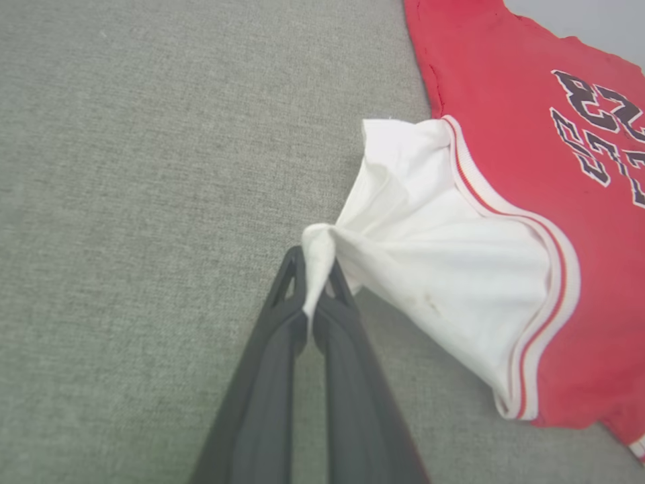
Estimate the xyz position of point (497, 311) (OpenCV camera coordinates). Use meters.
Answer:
(0.071, 0.028, 0.133)

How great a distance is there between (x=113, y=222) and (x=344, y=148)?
0.113m

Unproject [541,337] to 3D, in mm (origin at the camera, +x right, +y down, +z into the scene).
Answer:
(91, 40, 135)

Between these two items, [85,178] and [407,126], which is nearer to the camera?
[85,178]

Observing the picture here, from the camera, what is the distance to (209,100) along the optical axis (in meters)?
0.171

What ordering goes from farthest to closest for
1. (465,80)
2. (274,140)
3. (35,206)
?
(465,80)
(274,140)
(35,206)

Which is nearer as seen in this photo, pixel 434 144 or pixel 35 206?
pixel 35 206

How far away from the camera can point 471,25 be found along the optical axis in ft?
0.938

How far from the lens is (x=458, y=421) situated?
13.0cm

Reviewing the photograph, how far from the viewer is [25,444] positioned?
0.327 feet

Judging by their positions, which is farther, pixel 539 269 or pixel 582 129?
pixel 582 129

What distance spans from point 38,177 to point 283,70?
5.47 inches

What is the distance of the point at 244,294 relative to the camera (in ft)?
0.431

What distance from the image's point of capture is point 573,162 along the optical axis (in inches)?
8.23

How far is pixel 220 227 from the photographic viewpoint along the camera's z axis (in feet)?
0.459

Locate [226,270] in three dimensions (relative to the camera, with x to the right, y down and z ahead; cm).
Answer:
(-3.9, 1.2, 13.4)

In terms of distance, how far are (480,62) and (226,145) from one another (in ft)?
0.707

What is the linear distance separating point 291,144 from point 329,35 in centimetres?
12.0

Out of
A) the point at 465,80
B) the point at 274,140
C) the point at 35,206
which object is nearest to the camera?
the point at 35,206

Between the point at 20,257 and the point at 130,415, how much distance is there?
7.3 cm

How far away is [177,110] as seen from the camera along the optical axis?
164 mm

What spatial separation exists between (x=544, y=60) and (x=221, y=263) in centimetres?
32.3

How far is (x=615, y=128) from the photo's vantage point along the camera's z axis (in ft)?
0.801
